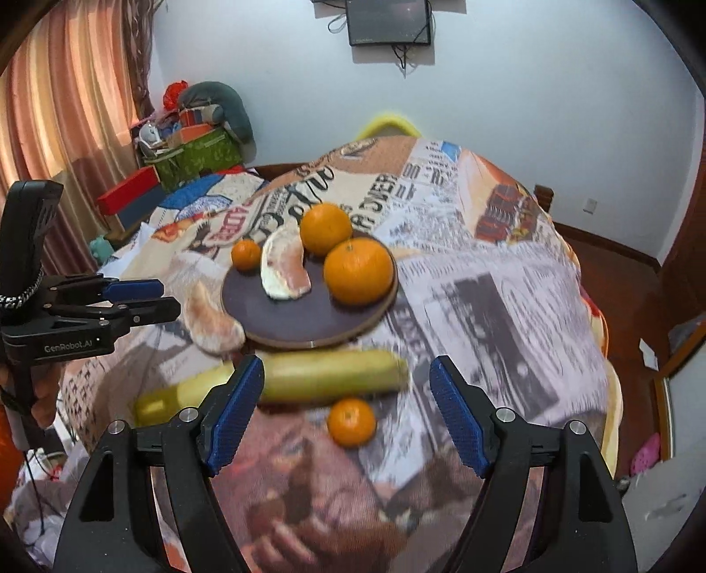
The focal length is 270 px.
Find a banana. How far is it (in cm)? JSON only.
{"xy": [326, 376], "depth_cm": 18.3}
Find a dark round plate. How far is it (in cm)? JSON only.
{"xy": [282, 318], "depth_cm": 27.0}
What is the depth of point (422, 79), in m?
1.01
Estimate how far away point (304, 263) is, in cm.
32.6
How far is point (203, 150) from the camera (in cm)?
129.1
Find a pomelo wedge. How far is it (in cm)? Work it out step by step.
Location: (284, 269)
Edges: (260, 264), (303, 255)
Size in pixels = √((303 − 260)² + (264 − 255)²) = 44 px
Real size ≈ 5.2 cm
Distance from the camera = focal length × real size ÷ size in pixels = 270 × 5.2 ÷ 44 = 31.9 cm
